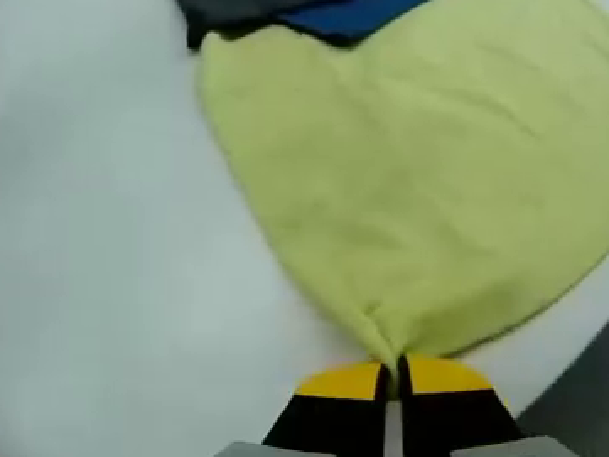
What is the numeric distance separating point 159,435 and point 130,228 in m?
0.10

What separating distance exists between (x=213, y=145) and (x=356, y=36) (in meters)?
0.11

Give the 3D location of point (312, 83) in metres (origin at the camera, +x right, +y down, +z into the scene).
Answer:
(0.002, -0.082, 0.193)

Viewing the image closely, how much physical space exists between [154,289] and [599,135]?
0.27m

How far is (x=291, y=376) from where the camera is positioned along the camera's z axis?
141 millimetres

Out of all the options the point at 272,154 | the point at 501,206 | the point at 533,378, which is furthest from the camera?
the point at 272,154

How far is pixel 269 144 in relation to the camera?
7.15 inches

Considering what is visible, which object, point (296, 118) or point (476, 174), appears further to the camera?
point (296, 118)

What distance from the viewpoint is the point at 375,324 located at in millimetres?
130

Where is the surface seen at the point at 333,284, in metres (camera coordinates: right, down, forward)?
(0.012, 0.023, 0.149)

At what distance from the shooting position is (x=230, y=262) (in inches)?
6.36

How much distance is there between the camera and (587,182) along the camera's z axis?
0.506 ft

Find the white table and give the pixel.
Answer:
(63, 247)

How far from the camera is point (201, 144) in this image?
18.7 centimetres

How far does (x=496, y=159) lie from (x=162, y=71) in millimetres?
217

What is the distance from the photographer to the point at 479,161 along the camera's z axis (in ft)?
0.55

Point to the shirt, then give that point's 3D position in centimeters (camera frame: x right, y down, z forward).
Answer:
[434, 129], at (6.8, -5.3, 17.6)

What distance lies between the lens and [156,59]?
0.723 ft

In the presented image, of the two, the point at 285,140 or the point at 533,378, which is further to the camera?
the point at 285,140
